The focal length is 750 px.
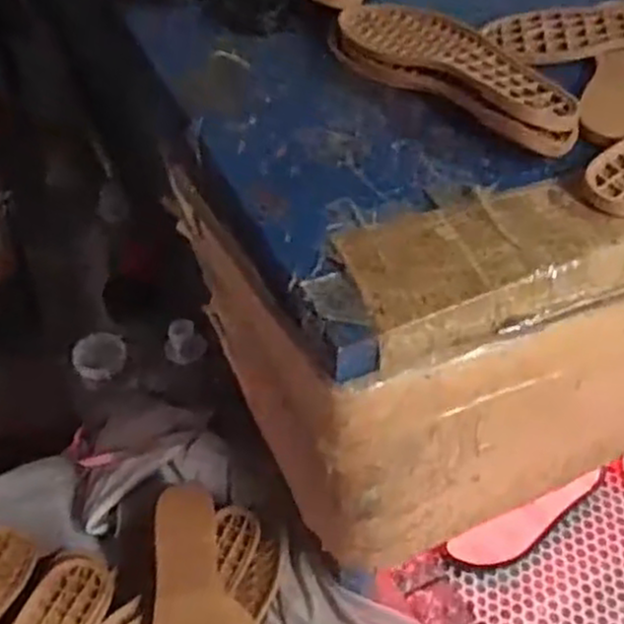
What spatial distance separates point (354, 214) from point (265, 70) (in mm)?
222

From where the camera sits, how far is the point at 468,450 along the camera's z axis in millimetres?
615

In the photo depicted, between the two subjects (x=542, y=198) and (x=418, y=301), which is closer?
(x=418, y=301)

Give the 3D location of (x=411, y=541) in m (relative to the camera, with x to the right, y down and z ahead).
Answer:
(0.092, 0.213, 0.672)

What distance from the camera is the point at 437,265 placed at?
1.735ft

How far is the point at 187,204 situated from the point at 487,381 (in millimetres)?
307

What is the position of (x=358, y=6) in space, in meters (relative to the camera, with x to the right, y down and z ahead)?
(0.048, -0.293, 0.765)

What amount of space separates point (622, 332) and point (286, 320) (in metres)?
0.271

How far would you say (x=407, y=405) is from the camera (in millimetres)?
539

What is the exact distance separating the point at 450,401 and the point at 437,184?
172 mm

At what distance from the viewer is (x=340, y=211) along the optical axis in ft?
1.897

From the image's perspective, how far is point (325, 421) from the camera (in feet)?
1.780

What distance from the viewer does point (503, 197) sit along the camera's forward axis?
1.902ft

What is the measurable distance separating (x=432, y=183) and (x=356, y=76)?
0.555 feet

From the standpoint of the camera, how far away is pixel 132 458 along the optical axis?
33.37 inches

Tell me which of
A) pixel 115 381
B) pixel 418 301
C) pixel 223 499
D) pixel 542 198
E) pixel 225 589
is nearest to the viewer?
pixel 418 301

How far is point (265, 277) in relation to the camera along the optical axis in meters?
0.568

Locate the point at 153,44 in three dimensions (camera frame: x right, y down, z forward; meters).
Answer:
(-0.145, -0.246, 0.752)

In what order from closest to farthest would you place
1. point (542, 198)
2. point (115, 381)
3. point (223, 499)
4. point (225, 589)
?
point (542, 198)
point (225, 589)
point (223, 499)
point (115, 381)

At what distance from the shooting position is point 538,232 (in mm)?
554

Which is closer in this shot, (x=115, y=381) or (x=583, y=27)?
(x=583, y=27)

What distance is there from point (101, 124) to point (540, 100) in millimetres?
853
